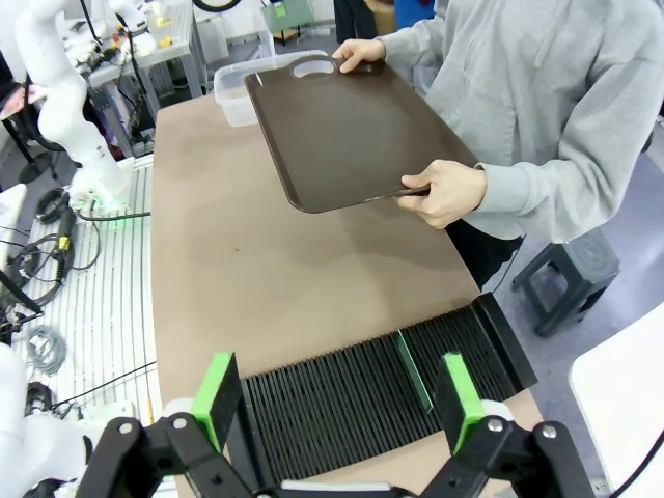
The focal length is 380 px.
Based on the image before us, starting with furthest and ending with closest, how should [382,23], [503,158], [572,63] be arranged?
[382,23]
[503,158]
[572,63]

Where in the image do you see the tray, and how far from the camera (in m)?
[337, 130], 0.580 m

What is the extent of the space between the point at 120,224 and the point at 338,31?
2628 millimetres

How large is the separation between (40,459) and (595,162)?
3.072 ft

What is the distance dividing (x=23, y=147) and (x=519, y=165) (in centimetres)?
338.6

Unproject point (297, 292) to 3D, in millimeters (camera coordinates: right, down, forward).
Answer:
(-61, 62, 662)

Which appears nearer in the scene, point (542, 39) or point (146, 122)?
point (542, 39)

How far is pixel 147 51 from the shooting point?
62.57 inches

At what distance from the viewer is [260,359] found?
0.593 meters

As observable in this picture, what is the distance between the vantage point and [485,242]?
0.779m

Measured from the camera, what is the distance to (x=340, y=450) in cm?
49.2

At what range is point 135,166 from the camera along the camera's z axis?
1.069 meters

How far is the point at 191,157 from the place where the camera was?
88.2 centimetres

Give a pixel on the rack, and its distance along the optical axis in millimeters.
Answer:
(342, 400), 535 millimeters

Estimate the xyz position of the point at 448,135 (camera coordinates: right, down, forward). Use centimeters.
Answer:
(19.3, -20.0, 56.8)

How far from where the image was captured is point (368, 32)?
262.5 centimetres

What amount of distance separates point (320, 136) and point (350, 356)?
0.352 meters

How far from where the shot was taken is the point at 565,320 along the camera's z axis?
1462mm

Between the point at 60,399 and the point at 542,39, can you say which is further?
the point at 60,399

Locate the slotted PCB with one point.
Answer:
(414, 369)
